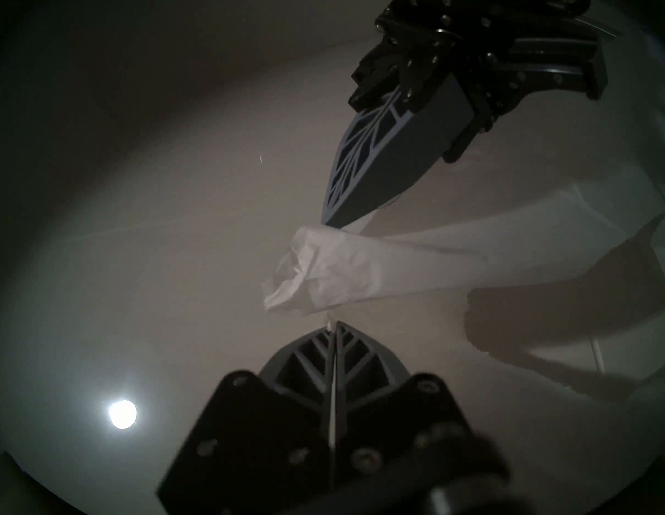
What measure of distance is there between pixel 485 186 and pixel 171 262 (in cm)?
29.8

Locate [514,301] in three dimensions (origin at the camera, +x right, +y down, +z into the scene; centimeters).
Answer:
(10.4, 2.5, 14.3)

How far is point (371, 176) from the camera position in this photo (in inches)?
4.50

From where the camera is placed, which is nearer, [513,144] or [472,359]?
[472,359]

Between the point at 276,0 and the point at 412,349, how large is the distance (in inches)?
40.94

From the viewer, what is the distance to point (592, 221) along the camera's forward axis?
159 millimetres

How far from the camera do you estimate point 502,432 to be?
0.344ft

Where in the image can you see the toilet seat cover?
[364, 271]

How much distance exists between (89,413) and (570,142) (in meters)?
0.483

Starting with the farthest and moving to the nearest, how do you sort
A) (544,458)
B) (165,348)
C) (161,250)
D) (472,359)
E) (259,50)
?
1. (259,50)
2. (161,250)
3. (165,348)
4. (472,359)
5. (544,458)

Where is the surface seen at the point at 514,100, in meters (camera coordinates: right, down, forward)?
(0.087, -0.075, 0.111)

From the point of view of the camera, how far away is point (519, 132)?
0.245 meters

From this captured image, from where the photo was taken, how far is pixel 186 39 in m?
0.769

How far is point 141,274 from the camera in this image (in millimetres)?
259

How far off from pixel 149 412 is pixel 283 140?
13.80 inches

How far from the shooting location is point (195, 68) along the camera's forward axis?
0.854 m

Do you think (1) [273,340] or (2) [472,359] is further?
(1) [273,340]

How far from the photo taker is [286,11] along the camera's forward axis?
727mm
